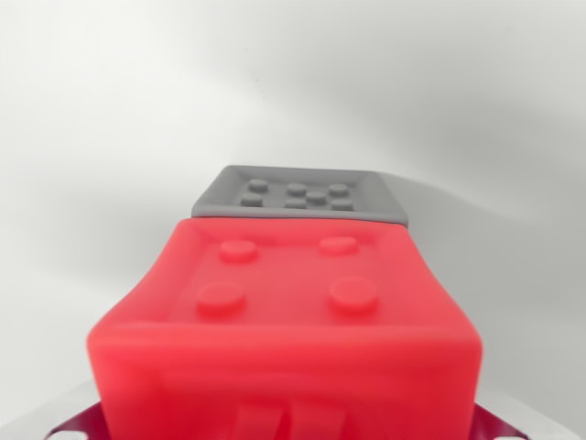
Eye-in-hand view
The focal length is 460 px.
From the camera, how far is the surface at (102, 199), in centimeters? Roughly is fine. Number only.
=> 17
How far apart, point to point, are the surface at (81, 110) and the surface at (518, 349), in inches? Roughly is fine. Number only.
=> 7
